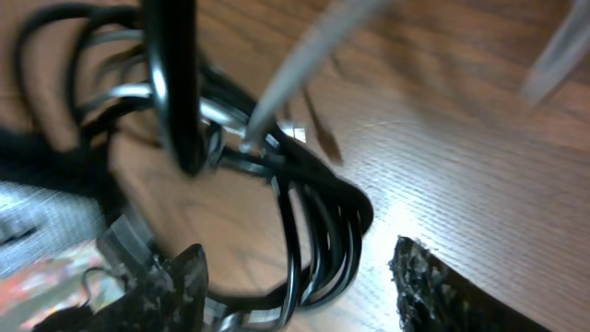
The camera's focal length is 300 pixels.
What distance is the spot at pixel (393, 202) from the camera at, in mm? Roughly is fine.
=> The spot at pixel (393, 202) sits about 216 millimeters away.
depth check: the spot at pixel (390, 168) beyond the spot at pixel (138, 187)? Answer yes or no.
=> No.
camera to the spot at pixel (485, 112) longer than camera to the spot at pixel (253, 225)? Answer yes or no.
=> No.
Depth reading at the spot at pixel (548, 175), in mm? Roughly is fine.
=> It's about 159 millimeters away.
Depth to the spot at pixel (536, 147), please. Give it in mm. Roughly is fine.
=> The depth is 159 millimeters.
